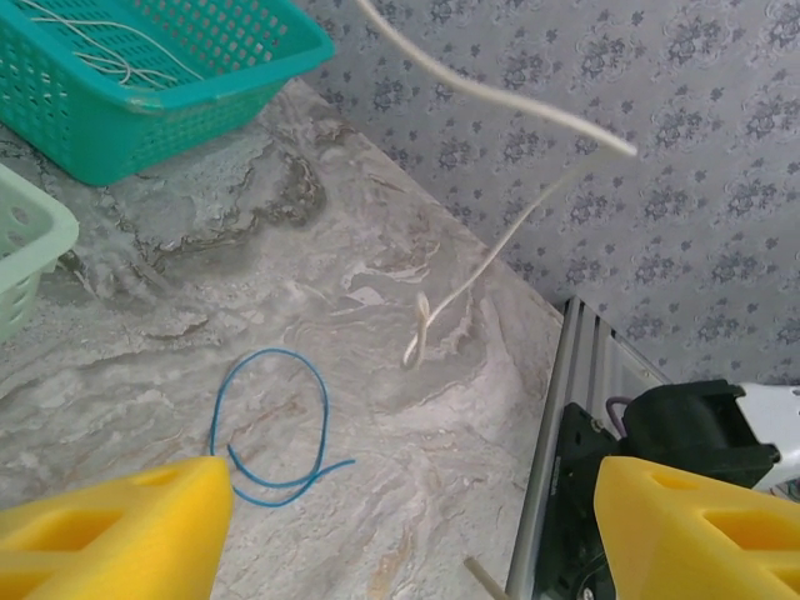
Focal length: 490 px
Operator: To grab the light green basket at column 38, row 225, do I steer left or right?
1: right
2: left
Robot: 2
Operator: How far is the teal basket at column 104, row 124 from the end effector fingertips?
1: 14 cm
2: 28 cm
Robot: 2
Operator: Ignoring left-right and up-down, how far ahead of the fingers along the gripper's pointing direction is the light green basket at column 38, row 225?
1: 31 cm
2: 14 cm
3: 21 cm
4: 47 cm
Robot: 2
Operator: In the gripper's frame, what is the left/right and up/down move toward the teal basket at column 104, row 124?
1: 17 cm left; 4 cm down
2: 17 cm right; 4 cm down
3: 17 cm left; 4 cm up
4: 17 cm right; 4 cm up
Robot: 3
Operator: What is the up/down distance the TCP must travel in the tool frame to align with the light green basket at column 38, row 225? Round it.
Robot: 1 cm up
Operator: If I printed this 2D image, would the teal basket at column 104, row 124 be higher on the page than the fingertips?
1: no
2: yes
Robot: 2
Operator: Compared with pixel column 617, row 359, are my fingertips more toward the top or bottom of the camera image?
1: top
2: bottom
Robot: 2
